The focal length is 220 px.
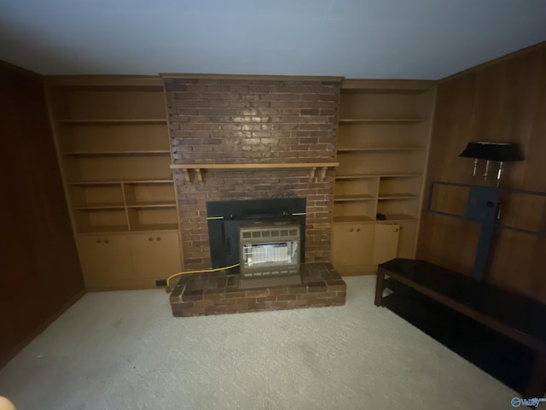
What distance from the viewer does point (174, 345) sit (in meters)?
1.89

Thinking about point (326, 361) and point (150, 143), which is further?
point (150, 143)

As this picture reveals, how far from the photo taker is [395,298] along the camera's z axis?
239 centimetres

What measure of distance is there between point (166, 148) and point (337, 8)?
7.21ft

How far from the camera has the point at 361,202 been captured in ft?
9.96

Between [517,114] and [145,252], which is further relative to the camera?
[145,252]

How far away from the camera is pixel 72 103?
246 centimetres

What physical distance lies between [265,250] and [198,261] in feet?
2.93

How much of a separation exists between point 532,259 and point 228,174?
276 centimetres

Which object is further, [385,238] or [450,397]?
[385,238]

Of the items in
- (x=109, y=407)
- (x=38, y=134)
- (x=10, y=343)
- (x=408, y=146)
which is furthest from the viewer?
(x=408, y=146)

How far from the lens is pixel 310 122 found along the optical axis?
8.15 feet

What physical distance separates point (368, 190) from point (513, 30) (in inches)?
72.5

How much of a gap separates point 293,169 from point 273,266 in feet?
3.60

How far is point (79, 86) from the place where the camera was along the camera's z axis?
7.43 feet

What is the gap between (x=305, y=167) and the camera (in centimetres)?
255

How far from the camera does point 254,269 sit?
231 cm

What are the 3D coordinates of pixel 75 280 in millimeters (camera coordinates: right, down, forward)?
(-2171, 830, 2463)

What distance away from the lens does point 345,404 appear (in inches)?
56.0

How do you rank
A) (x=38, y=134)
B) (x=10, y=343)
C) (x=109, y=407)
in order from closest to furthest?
(x=109, y=407), (x=10, y=343), (x=38, y=134)

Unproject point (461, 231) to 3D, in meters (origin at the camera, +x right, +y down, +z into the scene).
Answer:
(1.98, 0.28, 2.35)

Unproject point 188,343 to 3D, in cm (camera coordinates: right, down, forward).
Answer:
(-71, 118, 190)

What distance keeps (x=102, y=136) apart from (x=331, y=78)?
104 inches
